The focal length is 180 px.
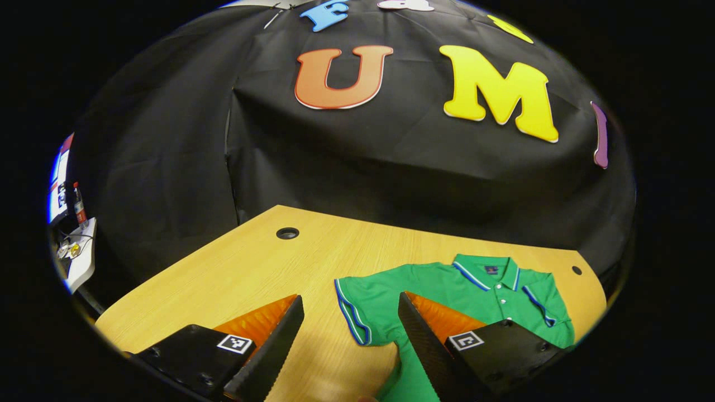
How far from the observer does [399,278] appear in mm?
268

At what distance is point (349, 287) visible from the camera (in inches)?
9.60

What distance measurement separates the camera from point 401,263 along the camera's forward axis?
1.032 ft

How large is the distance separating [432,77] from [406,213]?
43.8 cm

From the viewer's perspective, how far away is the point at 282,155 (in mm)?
530

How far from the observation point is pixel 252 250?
1.024 feet

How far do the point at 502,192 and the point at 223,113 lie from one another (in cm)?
97.5

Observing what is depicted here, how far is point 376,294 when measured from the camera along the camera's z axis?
235mm

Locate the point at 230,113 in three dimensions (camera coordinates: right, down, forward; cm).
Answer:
(-48.8, -39.8, 47.9)

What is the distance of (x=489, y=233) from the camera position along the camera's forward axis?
424mm

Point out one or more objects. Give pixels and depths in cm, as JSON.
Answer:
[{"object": "shirt", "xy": [447, 284], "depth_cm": 24.5}]

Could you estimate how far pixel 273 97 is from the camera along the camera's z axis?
0.445 metres

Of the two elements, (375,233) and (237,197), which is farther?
(237,197)

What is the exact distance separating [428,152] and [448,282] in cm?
33.6

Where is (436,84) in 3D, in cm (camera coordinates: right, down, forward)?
(20.4, -34.7, 32.5)

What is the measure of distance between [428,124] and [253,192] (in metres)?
0.659

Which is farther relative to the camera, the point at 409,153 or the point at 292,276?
the point at 409,153

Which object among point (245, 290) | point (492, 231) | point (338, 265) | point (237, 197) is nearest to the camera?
point (245, 290)
